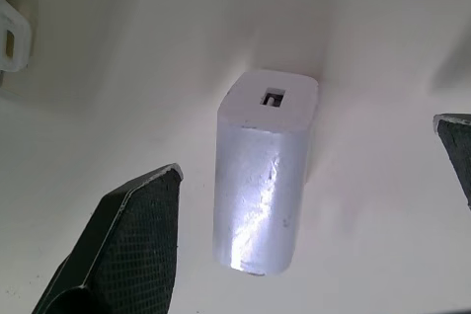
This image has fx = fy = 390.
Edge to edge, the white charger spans 2 cm.
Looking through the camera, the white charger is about 10 cm away.
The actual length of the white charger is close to 6 cm.
